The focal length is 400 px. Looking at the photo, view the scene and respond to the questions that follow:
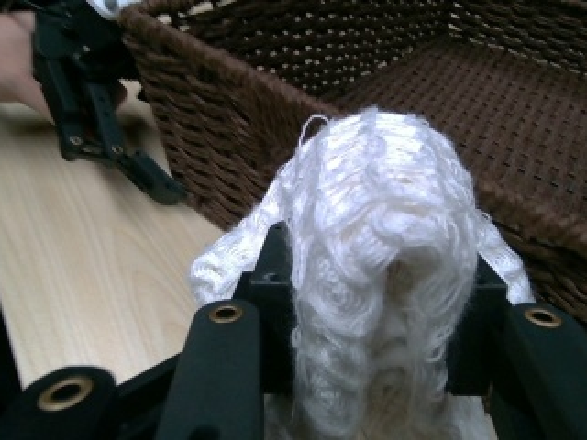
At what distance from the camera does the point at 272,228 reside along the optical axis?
9.3 cm

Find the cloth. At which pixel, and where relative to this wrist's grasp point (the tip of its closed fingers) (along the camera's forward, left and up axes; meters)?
[382, 184], offset (-0.043, 0.001, 0.013)

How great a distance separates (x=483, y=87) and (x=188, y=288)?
333 millimetres

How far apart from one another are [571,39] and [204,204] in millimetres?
398

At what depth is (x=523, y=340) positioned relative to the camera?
0.060 metres

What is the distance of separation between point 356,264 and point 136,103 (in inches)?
14.22

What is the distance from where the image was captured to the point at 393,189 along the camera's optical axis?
6.7 centimetres

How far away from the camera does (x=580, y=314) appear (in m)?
0.113

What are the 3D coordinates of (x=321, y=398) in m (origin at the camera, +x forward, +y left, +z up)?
(0.072, -0.005, -0.033)

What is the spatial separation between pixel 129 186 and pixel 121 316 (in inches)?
4.26

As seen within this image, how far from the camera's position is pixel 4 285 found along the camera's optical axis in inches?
9.37

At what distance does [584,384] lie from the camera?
0.165 ft

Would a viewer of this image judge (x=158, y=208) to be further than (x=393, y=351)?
Yes

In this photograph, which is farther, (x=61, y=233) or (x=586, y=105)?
(x=586, y=105)

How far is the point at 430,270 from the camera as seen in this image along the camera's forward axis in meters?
0.064

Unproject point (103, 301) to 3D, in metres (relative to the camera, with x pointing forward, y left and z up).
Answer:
(0.230, 0.106, -0.046)

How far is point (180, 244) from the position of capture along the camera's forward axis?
25.7cm

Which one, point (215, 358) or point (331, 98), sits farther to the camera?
point (331, 98)
